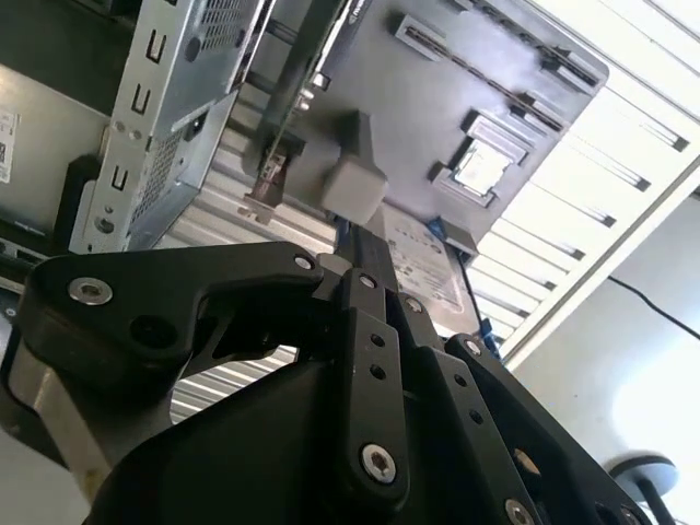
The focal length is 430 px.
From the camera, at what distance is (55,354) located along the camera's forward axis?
0.218ft

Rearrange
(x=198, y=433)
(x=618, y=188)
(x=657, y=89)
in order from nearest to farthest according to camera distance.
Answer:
(x=198, y=433) → (x=657, y=89) → (x=618, y=188)

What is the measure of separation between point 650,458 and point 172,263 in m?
2.255

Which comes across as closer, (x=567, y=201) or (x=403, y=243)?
(x=403, y=243)

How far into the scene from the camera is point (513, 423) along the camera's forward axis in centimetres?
9.7

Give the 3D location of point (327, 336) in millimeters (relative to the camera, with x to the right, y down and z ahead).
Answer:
(-5, 18, 105)

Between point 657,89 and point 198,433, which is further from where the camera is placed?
point 657,89

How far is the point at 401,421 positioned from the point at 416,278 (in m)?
0.220

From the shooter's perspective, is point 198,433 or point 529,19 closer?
point 198,433

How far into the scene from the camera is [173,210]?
0.320 metres

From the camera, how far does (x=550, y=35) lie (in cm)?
30.2

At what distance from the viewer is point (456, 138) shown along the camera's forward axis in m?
0.341

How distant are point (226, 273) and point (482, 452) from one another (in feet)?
0.199

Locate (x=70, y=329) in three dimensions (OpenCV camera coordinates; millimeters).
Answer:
(-42, 10, 64)

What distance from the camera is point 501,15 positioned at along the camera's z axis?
291mm

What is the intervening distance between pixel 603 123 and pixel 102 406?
39.0 centimetres

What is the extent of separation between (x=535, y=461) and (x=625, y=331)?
140.1cm

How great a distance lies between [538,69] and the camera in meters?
0.312

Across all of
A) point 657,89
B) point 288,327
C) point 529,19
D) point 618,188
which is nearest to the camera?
point 288,327

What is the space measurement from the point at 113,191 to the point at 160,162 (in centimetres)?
7.9

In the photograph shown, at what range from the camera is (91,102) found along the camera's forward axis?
193 millimetres

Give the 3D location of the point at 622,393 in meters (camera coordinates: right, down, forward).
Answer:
(0.927, 0.445, 1.451)

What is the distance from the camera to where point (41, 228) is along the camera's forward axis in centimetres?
22.1
